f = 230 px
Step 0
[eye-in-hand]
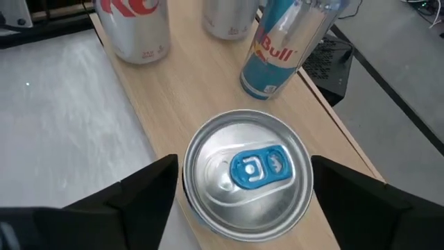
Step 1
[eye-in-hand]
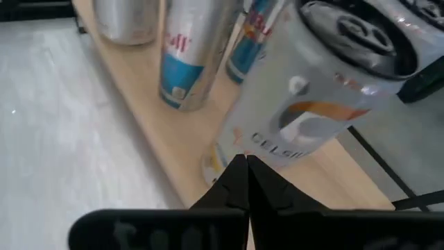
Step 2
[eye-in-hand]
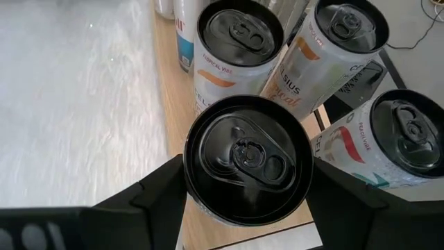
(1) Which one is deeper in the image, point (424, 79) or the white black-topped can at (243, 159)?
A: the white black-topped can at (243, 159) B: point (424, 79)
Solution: B
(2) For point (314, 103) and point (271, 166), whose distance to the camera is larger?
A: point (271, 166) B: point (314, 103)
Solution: B
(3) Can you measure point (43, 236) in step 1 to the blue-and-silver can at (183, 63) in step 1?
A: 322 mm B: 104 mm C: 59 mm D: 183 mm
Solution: D
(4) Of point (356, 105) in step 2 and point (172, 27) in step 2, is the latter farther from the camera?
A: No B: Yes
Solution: A
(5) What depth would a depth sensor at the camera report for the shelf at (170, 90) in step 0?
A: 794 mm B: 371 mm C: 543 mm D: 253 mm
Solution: D
